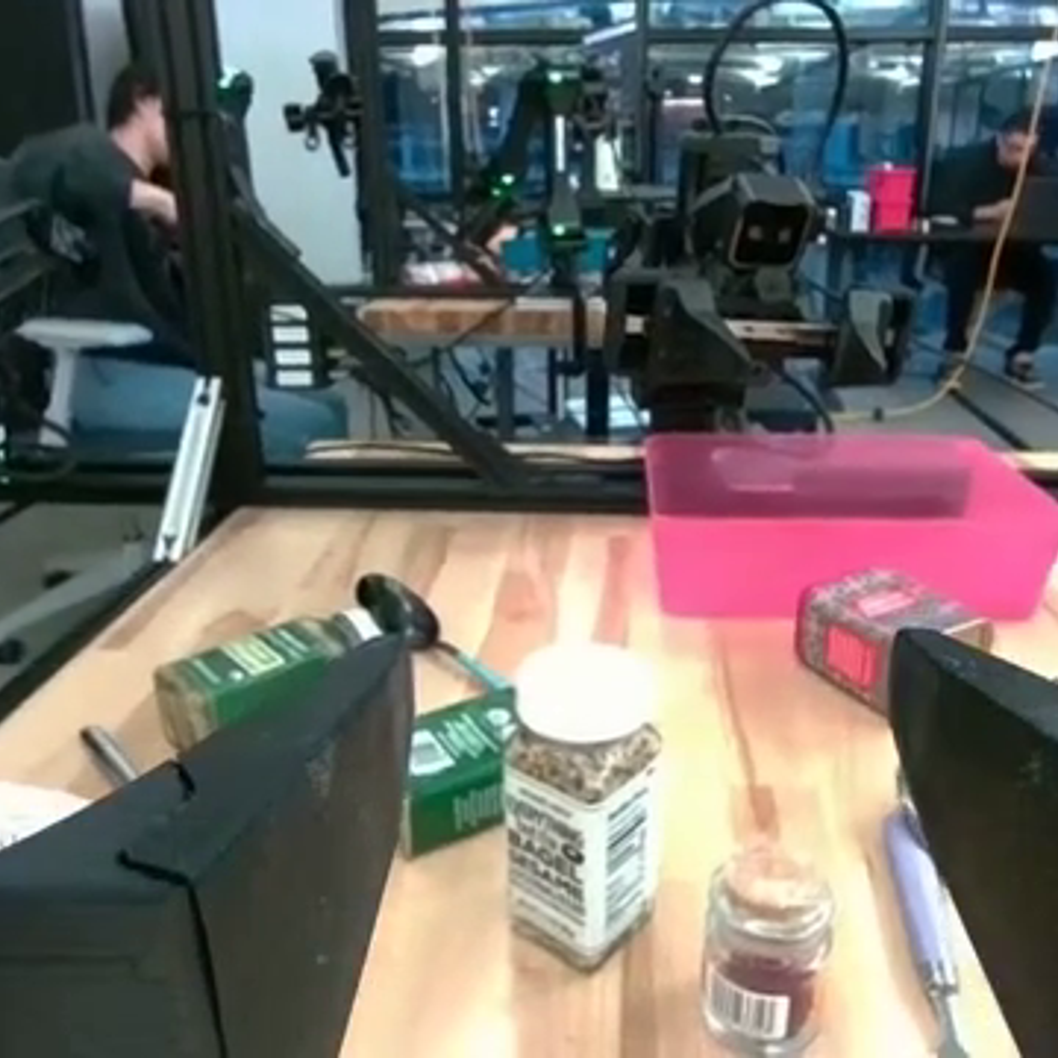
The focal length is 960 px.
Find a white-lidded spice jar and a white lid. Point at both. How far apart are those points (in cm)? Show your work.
White-lidded spice jar: at (583, 821), depth ≈ 31.2 cm
White lid: at (583, 680), depth ≈ 32.0 cm
Difference in the image plane ≈ 4.5 cm
Depth difference = 32.0 - 31.2 = 0.8 cm
Total distance = √(difference in the image plane² + depth difference²) = √(4.5² + 0.8²) = 4.6 cm
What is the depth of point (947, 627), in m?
0.485
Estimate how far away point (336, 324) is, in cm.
71.2
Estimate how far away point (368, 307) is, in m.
1.765
